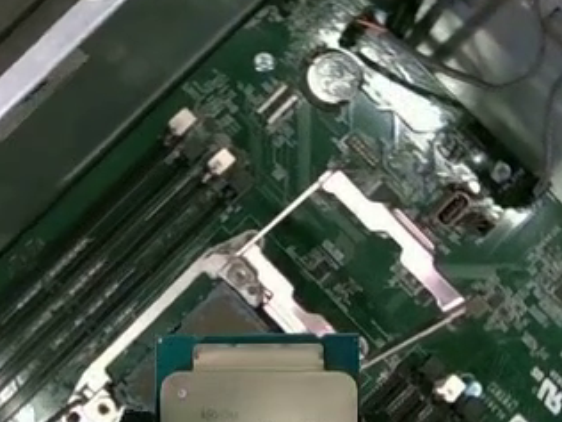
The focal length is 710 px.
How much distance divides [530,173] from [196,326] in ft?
0.465

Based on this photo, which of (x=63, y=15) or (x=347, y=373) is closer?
(x=63, y=15)

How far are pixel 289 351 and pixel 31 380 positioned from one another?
14.6 cm

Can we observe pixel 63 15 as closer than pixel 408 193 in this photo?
Yes

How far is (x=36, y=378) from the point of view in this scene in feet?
0.861

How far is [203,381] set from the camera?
0.150 meters

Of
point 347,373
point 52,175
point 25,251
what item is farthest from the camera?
point 25,251

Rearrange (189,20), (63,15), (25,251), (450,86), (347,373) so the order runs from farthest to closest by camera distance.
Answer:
(450,86), (25,251), (189,20), (347,373), (63,15)

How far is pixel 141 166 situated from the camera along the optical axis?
0.869 feet

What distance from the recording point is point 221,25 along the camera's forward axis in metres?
0.258

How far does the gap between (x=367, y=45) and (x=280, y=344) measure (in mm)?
155

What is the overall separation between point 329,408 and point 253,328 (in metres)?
0.116

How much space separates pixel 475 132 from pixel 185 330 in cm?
13.4

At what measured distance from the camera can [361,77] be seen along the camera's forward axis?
0.275 metres

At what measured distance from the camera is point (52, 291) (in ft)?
0.853

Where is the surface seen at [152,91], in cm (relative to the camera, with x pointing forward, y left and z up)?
(25.7, 4.8, 4.4)

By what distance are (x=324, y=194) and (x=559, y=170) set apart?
100mm

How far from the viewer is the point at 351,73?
0.270m

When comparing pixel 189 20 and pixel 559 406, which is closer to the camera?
pixel 189 20

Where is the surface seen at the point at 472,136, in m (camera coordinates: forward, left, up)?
(0.278, -0.073, 0.029)

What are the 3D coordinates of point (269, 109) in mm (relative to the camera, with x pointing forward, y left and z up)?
(273, 5, 40)

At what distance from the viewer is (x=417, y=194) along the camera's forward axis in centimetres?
27.7

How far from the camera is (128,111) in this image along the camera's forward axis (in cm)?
25.6
